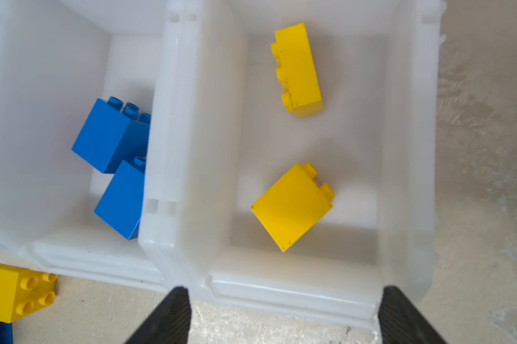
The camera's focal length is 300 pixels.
Vertical direction of the small blue lego located at (112, 139) from the bigger yellow square brick located at (9, 291) in the frame: up
Increasing the gripper's distance from the small blue lego located at (112, 139) requires a lateral move to the right.
With respect to the bigger yellow square brick located at (9, 291), the fingertips show up on the right side of the frame.
